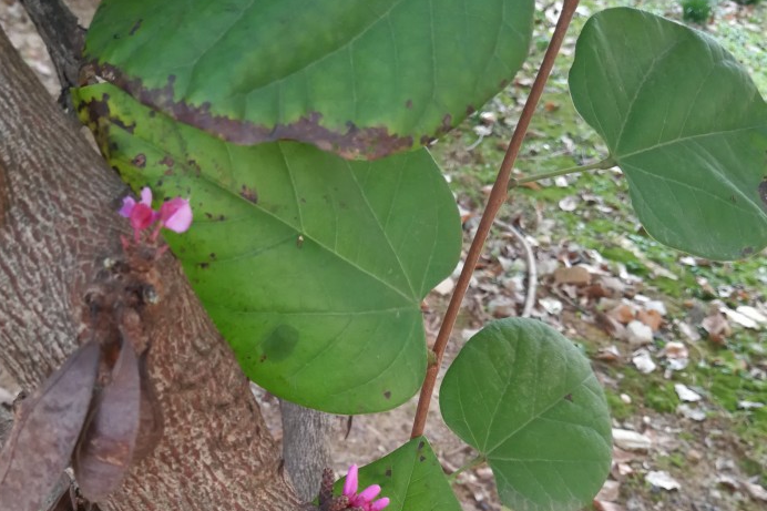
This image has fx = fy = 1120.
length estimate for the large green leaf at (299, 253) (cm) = 12.9
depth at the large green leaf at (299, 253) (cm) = 32.9
